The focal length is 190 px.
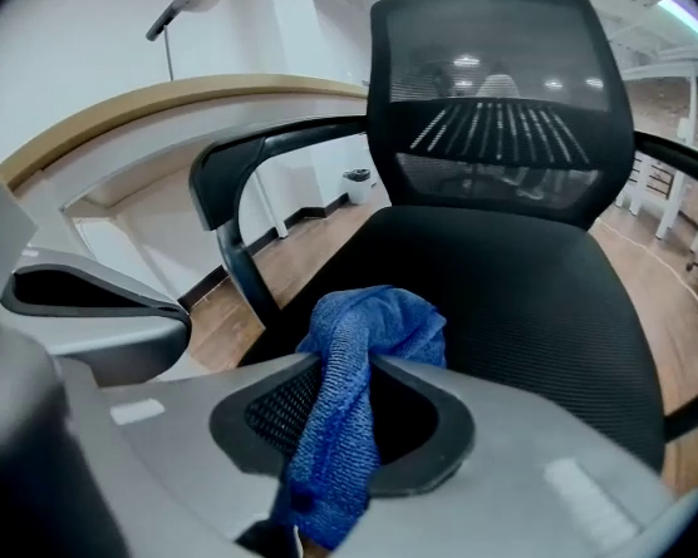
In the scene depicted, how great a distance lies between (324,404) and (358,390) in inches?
0.69

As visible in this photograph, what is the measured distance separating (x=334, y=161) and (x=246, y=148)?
5.233 ft

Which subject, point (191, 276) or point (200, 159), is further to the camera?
point (191, 276)

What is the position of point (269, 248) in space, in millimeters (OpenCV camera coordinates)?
(-603, -223, 1358)

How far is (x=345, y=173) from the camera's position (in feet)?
5.28

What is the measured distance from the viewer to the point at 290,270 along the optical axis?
111.1 cm

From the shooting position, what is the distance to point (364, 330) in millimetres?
107

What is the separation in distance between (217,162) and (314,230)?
1.36 m

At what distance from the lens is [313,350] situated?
4.24 inches

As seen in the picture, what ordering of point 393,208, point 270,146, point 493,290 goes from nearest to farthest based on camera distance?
point 270,146
point 493,290
point 393,208

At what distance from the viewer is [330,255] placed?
1.16 meters

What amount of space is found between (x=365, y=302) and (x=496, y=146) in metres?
0.36

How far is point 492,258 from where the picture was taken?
24.6cm

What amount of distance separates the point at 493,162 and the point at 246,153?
15.26 inches

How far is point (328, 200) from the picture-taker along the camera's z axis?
155.1cm

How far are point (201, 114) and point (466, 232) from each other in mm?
458

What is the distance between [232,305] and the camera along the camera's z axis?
37.95 inches

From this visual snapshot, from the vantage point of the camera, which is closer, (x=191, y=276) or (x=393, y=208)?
(x=393, y=208)

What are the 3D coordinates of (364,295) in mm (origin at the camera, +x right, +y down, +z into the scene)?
(10, 11, 123)

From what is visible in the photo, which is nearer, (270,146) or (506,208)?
(270,146)

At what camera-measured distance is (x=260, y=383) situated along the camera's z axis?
0.236ft

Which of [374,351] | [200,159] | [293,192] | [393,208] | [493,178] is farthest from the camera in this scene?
[293,192]

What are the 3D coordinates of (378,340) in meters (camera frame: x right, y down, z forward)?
(0.017, 0.037, 0.111)
